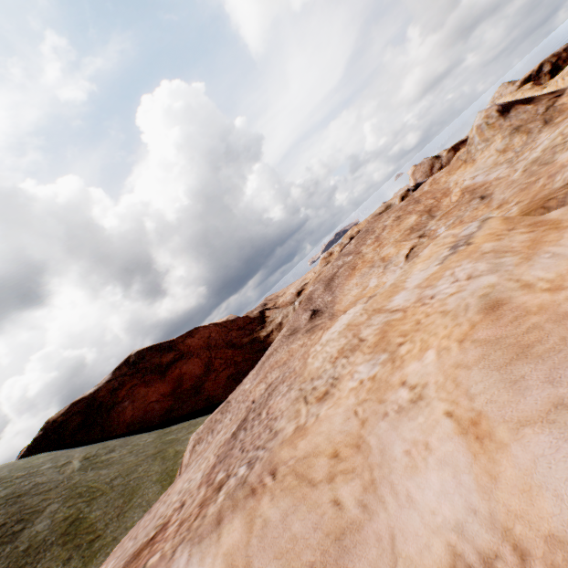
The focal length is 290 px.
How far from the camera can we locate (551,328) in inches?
142

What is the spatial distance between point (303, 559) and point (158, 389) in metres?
24.1

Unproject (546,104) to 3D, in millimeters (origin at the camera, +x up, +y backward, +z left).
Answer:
(10670, -17380, -15647)

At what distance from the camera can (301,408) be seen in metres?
6.41

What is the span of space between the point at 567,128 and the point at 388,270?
8.38m

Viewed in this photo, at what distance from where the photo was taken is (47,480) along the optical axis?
14.3m

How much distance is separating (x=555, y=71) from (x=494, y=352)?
2610 inches

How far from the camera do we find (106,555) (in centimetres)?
895

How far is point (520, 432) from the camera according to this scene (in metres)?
2.80

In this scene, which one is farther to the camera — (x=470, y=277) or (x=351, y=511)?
(x=470, y=277)

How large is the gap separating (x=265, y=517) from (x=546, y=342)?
438cm

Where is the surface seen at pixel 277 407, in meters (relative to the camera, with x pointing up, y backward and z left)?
(-3.13, -7.35, 0.18)

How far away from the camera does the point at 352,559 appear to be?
120 inches

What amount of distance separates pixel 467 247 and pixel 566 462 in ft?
17.7

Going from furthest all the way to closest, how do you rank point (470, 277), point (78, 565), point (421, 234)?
point (421, 234)
point (78, 565)
point (470, 277)

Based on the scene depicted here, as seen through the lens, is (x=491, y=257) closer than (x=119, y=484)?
Yes

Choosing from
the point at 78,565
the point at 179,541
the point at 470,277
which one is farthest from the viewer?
the point at 78,565

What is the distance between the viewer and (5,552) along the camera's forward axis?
10232 millimetres

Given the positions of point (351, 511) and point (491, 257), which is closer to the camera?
point (351, 511)

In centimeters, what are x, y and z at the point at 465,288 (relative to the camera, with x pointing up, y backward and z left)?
(-9, -565, -352)

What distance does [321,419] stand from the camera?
5.43m

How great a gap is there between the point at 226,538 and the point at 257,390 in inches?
246

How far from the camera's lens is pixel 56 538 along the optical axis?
10279 mm
